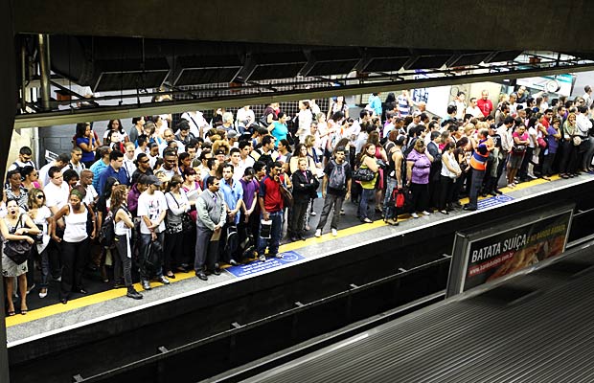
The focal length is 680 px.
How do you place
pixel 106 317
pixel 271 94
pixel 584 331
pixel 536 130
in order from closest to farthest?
pixel 584 331
pixel 271 94
pixel 106 317
pixel 536 130

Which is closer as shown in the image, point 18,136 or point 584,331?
point 584,331

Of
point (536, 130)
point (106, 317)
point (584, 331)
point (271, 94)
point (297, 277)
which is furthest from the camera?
point (536, 130)

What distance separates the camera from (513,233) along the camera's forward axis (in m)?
7.89

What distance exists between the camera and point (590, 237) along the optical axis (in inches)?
539

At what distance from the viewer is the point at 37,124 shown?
16.4ft

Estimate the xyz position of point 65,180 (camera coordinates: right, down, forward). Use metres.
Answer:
(-2.91, -0.14, 8.55)

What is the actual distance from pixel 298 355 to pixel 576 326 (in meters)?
4.18

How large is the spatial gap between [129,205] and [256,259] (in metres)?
2.26

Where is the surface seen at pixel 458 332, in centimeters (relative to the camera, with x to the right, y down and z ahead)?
(127, 111, 535)

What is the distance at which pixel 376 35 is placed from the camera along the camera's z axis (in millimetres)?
6605

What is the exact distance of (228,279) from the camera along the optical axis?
371 inches

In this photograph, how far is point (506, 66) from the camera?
9.58 m

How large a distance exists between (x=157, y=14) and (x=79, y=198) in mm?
3649

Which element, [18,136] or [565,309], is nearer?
[565,309]

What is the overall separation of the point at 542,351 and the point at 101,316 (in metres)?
5.23

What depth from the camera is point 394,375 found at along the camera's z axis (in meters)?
4.67

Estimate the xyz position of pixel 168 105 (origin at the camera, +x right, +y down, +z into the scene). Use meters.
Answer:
(-1.07, -0.71, 5.63)

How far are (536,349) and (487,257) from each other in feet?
8.47

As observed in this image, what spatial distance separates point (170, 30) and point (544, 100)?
14.2 metres

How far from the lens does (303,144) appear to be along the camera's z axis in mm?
10414

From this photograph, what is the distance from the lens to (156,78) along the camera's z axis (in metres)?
6.41
